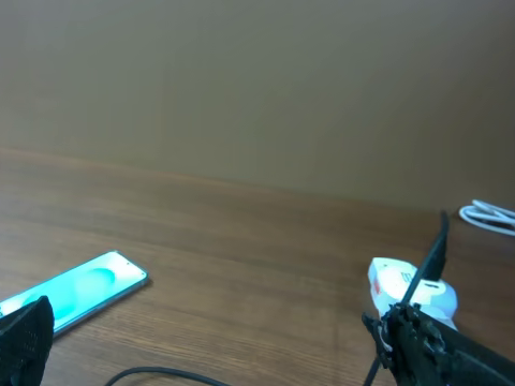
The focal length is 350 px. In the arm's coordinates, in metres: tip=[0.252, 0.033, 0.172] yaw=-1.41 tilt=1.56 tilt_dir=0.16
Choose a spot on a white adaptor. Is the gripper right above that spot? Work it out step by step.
White adaptor: pixel (430, 299)
Going straight down, the gripper lands: below the image
Gap right in the image ≈ 0.200 m
Gap up in the image ≈ 0.168 m
Image right, in the arm's axes = (cos(yaw), sin(yaw)) = (cos(-1.41), sin(-1.41)) = (0.160, -0.987)
Image up, in the arm's axes = (-sin(yaw), cos(yaw)) = (0.987, 0.160)
Move = gap right × image right + gap up × image up = 0.200 × (0.160, -0.987) + 0.168 × (0.987, 0.160) = (0.198, -0.171) m
Target = tip + move = (0.252, 0.033) + (0.198, -0.171) = (0.450, -0.138) m
Length of the move = √(0.198² + (-0.171)²) = 0.262 m
Lined up (within 0.02 m)? 0.262 ≥ 0.02, so no
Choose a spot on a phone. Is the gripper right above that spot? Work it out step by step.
Phone: pixel (87, 287)
Going straight down, the gripper lands: below the image
Gap right in the image ≈ -0.119 m
Gap up in the image ≈ 0.203 m
Image right, in the arm's axes = (cos(yaw), sin(yaw)) = (cos(-1.41), sin(-1.41)) = (0.160, -0.987)
Image up, in the arm's axes = (-sin(yaw), cos(yaw)) = (0.987, 0.160)
Move = gap right × image right + gap up × image up = -0.119 × (0.160, -0.987) + 0.203 × (0.987, 0.160) = (0.181, 0.150) m
Target = tip + move = (0.252, 0.033) + (0.181, 0.150) = (0.433, 0.183) m
Length of the move = √(0.181² + 0.150²) = 0.235 m
Lined up (within 0.02 m)? 0.235 ≥ 0.02, so no
